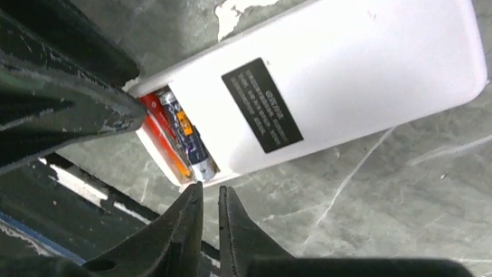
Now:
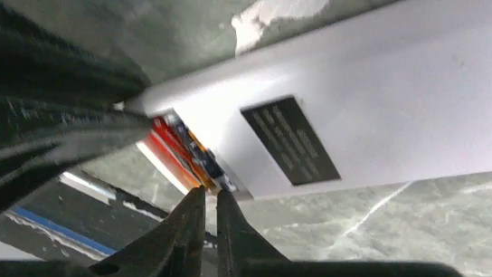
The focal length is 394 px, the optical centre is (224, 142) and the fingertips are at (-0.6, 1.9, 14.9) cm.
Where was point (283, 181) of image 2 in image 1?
[257, 149]
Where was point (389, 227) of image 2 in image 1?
[354, 211]
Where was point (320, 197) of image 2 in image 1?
[292, 181]
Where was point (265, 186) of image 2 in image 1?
[242, 157]
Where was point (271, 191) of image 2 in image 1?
[248, 162]
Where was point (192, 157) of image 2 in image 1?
[180, 140]
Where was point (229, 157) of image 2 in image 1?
[212, 128]
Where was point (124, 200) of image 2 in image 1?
[115, 200]
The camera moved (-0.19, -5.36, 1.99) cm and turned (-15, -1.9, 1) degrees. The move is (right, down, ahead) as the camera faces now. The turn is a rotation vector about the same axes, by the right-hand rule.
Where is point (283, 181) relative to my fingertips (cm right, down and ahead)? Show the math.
Match in image 1: (257, 149)
Lens distortion: small
Without the rotation = (257, 149) rotated by (15, 1.9, -1) degrees = (271, 43)
Shift in y = 43 - 181 = -138 px
Pixels from centre = 43 - 142 = -99 px
Depth = (focal length * move down - pixels from centre * move ahead) / shift = (394 * (-5.36) - (-99) * 1.99) / (-138) = (-2111.84 - (-197.01)) / (-138) = -1914.83 / (-138) = 13.9 cm
Right of the camera = (x - centre x) * depth / focal length = (283 - 224) * 13.9 / 394 = 2.1 cm
Down from the camera = (y - centre y) * depth / focal length = (181 - 142) * 13.9 / 394 = 1.4 cm
From the fingertips = (right, down, depth) - fingertips = (2.1, 1.4, 13.9) - (-0.6, 1.9, 14.9) = (2.7, -0.5, -1.0) cm
Would the fingertips close on that exact spot? maybe
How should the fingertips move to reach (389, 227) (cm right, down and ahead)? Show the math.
Match in image 1: (354, 211)
Lens distortion: small
Without the rotation = (354, 211) rotated by (15, 1.9, -1) degrees = (368, 105)
Shift in y = 105 - 227 = -122 px
Pixels from centre = 105 - 142 = -37 px
Depth = (focal length * move down - pixels from centre * move ahead) / shift = (394 * (-5.36) - (-37) * 1.99) / (-122) = (-2111.84 - (-73.63)) / (-122) = -2038.21 / (-122) = 16.7 cm
Right of the camera = (x - centre x) * depth / focal length = (389 - 224) * 16.7 / 394 = 7.0 cm
Down from the camera = (y - centre y) * depth / focal length = (227 - 142) * 16.7 / 394 = 3.6 cm
From the fingertips = (right, down, depth) - fingertips = (7.0, 3.6, 16.7) - (-0.6, 1.9, 14.9) = (7.6, 1.7, 1.8) cm
Would the fingertips close on that exact spot? no
